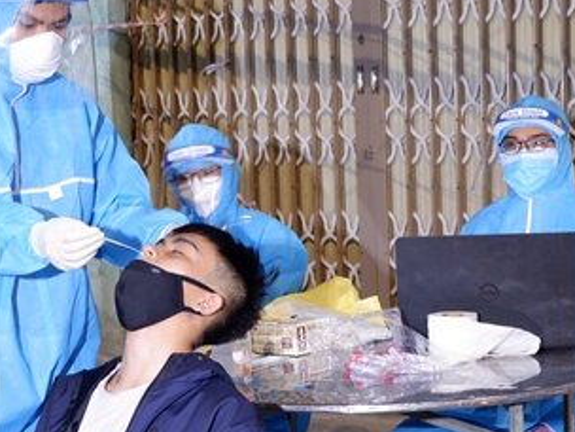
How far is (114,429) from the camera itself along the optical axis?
2.40 meters

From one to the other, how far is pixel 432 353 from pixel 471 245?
279 mm

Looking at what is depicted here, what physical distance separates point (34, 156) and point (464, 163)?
120 inches

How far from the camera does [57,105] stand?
292cm

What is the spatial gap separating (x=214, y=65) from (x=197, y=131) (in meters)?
2.31

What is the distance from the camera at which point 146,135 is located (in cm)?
690

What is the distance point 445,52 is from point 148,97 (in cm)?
172

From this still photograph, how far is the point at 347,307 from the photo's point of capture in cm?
359

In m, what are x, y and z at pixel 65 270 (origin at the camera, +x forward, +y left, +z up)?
(2.68, 0.41, -0.10)

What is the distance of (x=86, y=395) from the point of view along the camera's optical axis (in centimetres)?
251

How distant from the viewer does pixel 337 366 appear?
10.0 feet

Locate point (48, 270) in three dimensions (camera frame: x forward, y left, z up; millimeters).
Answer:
(2756, 458, -103)

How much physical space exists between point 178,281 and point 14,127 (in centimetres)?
60

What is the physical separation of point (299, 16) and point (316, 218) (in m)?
0.86

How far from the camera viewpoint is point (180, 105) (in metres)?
6.73

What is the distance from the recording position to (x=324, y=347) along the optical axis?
3.19m

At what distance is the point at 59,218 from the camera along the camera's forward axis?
8.60 feet

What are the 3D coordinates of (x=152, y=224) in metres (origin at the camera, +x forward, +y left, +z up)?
(2.94, 0.28, -0.02)
